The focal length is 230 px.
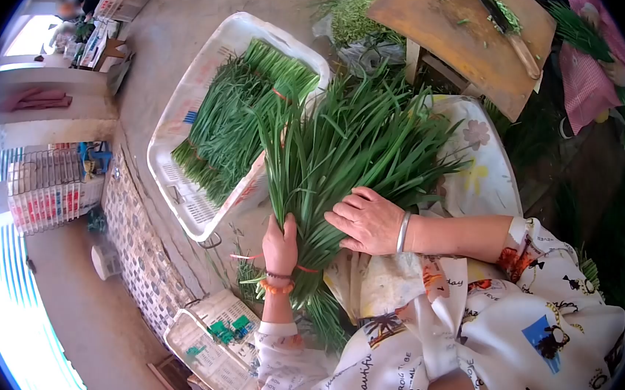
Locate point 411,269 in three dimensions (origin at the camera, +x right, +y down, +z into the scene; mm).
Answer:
(138, 103, 281)

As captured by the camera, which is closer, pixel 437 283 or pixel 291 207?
pixel 437 283

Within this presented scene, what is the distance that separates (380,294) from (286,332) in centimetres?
16.4

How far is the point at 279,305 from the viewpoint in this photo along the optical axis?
12.94 inches

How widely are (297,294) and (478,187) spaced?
37.7 cm

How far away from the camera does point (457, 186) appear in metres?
0.340

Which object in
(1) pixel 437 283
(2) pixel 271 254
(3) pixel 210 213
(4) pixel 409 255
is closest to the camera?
(1) pixel 437 283

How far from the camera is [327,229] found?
0.348 meters

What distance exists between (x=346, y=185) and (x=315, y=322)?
2.761 feet

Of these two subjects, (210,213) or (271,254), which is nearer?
(271,254)

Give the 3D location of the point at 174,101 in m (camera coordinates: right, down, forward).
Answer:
(-0.500, -0.344, 0.660)

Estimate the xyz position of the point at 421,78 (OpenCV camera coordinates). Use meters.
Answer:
(0.395, -0.430, 0.678)

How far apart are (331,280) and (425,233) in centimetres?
23.4

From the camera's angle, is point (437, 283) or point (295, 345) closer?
point (437, 283)

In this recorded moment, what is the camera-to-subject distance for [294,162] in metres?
0.379

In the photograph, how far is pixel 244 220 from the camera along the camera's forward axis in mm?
1071

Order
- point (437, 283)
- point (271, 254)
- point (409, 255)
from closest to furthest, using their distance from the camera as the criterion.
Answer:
point (437, 283) → point (409, 255) → point (271, 254)

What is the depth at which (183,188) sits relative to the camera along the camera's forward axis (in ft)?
2.603

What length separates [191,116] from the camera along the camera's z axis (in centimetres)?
78.7

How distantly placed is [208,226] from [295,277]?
409 millimetres

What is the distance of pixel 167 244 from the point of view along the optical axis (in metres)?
1.319

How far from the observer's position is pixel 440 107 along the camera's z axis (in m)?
0.386

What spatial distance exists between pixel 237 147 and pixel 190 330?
3.880 feet
